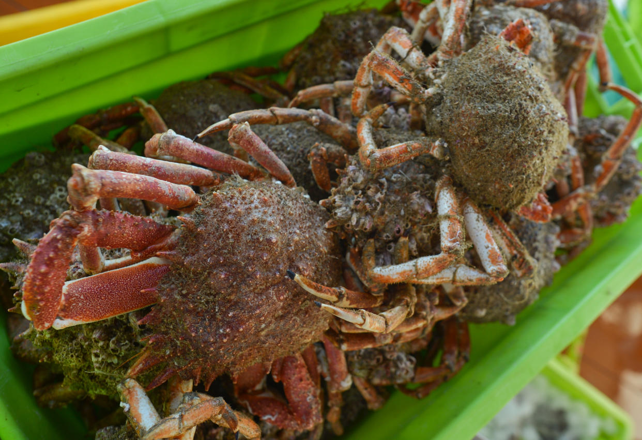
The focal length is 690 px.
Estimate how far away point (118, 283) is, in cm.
46.1
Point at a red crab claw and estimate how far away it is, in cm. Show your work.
Location: (93, 287)
Edges: (21, 305), (173, 227)
Size in the image = sqrt((173 - 21)^2 + (305 - 227)^2) = 171 px
True size: about 11.0 cm
Distance from the camera = focal length * true size / size in the image = 690 * 11.0 / 171 = 44.4 cm
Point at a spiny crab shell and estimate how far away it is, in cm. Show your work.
Location: (242, 281)
Edges: (178, 369), (304, 196)
Size in the image = sqrt((304 - 178)^2 + (369 - 196)^2) = 214 px
True size: about 14.7 cm
Distance from the camera = focal length * true size / size in the image = 690 * 14.7 / 214 = 47.4 cm
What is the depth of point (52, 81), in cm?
52.8
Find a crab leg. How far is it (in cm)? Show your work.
Location: (288, 118)
Edges: (196, 135), (353, 129)
Size in the image = sqrt((353 - 196)^2 + (135 - 129)^2) = 157 px
True size: about 12.5 cm
Distance from the camera = focal length * true size / size in the image = 690 * 12.5 / 157 = 54.9 cm
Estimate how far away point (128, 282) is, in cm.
46.4
